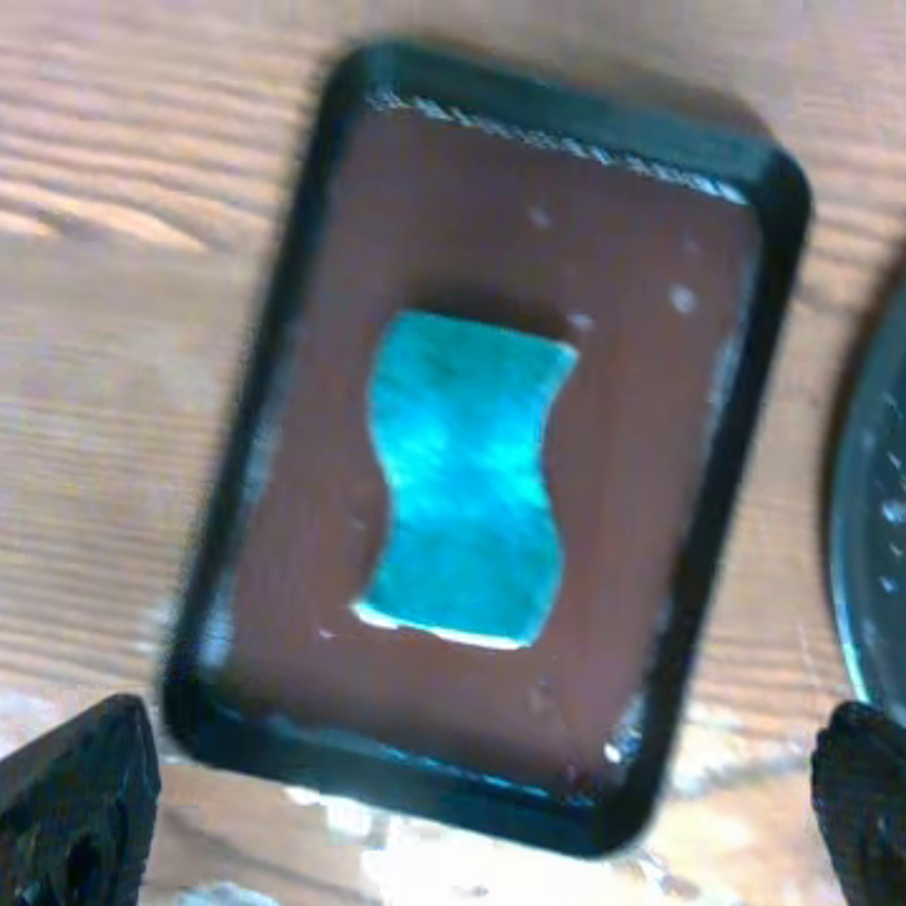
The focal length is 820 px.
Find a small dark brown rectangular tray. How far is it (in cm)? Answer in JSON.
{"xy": [698, 504], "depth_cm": 32.9}
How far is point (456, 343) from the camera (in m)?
0.300
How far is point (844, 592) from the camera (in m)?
0.332
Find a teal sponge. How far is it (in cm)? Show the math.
Pixel: (469, 479)
Opposite edges: (455, 640), (474, 324)
Size in the image = √((474 - 455)² + (640 - 324)²) = 317 px
Physical size ≈ 11.7 cm
Depth = focal length · physical size / size in the image = 820 · 11.7 / 317 = 30.3 cm
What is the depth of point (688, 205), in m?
0.331
